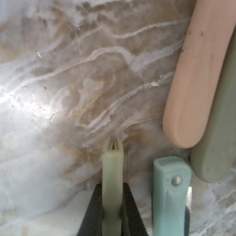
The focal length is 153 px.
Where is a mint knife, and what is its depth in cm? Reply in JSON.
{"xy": [168, 193], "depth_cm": 9.1}
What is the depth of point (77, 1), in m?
0.07
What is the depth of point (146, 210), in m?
0.10
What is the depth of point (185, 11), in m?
0.08
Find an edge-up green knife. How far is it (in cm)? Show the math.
Position in the image: (110, 170)
Edges: (101, 189), (122, 190)
Size in the image = sqrt((122 - 101)**2 + (190 - 189)**2) = 21 px
Physical size ~ 1.0 cm
Distance = focal length * physical size / size in the image = 153 * 1.0 / 21 = 7.3 cm
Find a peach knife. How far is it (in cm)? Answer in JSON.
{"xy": [202, 63], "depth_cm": 7.4}
